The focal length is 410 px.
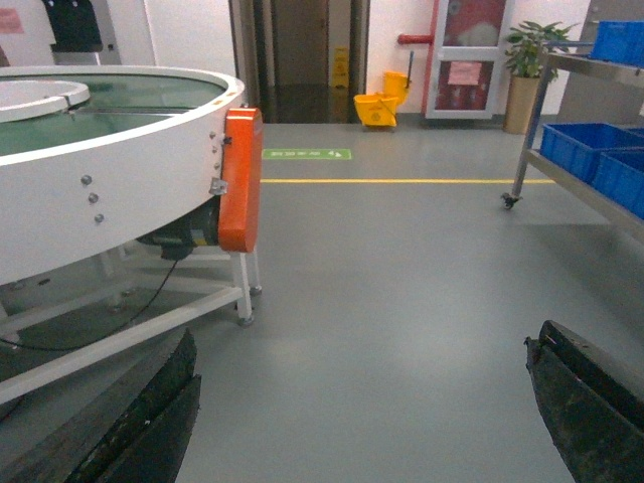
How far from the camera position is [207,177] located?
1168 millimetres

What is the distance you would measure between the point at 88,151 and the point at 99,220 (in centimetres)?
15.3

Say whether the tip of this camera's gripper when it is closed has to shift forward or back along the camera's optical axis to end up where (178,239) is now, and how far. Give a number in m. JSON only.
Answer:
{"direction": "forward", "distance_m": 1.165}

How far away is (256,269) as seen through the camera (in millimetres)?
1743

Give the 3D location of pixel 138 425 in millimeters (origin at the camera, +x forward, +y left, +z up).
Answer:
(75, 35, -33)

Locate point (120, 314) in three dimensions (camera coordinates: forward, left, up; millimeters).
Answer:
(1641, 847, -264)

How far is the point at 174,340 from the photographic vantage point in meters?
0.09

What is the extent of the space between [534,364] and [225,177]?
1.20 meters

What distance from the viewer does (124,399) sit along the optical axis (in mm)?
74

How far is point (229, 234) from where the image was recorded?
122.2cm

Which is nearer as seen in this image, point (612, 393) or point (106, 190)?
point (612, 393)

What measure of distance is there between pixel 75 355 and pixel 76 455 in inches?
55.87

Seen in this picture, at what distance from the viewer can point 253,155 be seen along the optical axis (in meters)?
1.24

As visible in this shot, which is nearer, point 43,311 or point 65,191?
point 65,191

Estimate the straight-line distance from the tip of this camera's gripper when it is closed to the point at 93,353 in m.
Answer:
1.41

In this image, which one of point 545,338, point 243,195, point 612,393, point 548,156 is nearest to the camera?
point 612,393

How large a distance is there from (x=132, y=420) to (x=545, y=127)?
2.54 m

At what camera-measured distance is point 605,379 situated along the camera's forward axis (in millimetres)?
77

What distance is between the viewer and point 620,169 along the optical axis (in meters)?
1.68

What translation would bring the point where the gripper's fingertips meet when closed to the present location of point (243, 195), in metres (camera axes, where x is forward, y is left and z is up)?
(1.119, 0.268, 0.184)

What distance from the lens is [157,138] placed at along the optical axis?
38.55 inches

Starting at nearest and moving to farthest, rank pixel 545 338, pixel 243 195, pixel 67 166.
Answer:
pixel 545 338
pixel 67 166
pixel 243 195

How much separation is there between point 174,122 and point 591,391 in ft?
3.67

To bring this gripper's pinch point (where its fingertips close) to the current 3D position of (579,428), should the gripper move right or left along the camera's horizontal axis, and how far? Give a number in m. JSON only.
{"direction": "right", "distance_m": 0.044}

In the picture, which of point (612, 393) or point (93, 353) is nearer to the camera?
point (612, 393)

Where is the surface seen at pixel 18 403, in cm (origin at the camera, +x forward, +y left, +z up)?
(130.9, 100.1, -49.7)
